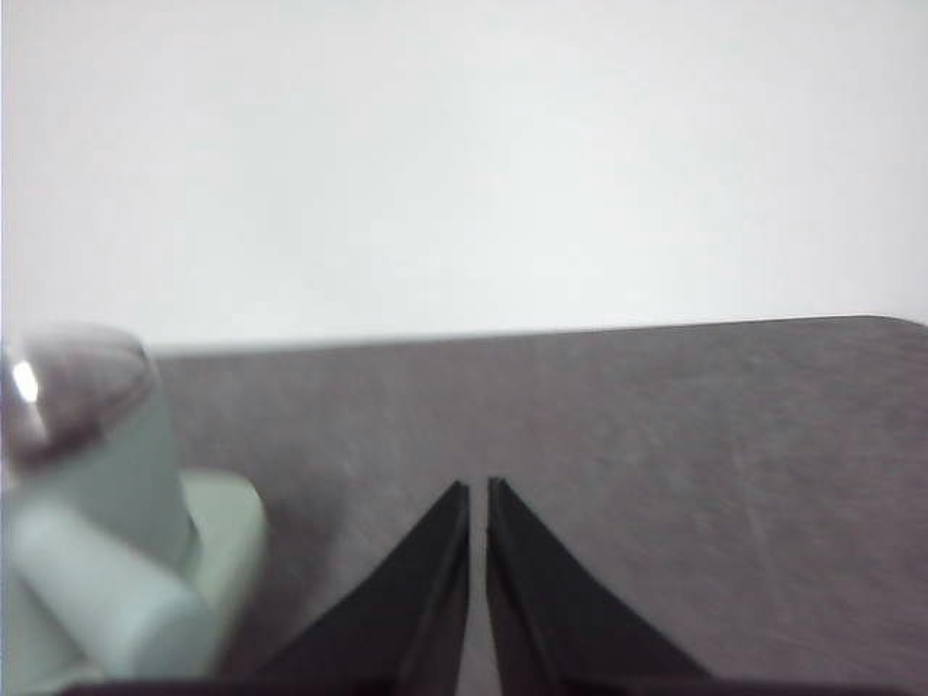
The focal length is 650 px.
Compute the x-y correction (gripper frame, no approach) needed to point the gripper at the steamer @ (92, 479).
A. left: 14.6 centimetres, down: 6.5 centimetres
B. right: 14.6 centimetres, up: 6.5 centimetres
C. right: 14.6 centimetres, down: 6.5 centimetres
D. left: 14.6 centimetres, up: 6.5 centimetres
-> A
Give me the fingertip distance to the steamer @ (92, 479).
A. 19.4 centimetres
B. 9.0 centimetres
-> A
